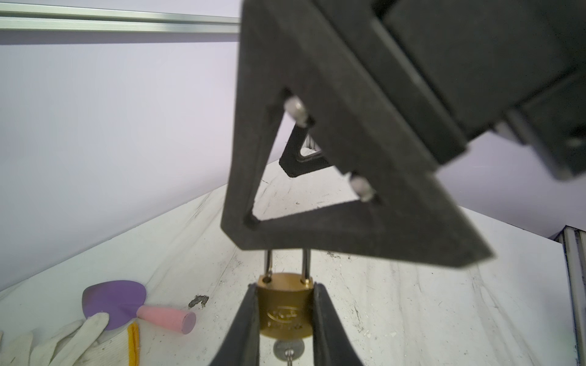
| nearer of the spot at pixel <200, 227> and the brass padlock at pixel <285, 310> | the brass padlock at pixel <285, 310> |
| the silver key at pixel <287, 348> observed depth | 9.5 cm |
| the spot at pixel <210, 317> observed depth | 32.6 cm |
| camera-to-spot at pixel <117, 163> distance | 45.1 cm |
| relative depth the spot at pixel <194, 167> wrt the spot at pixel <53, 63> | 23.4 cm |
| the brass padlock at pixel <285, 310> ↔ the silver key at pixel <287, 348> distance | 2.1 cm |
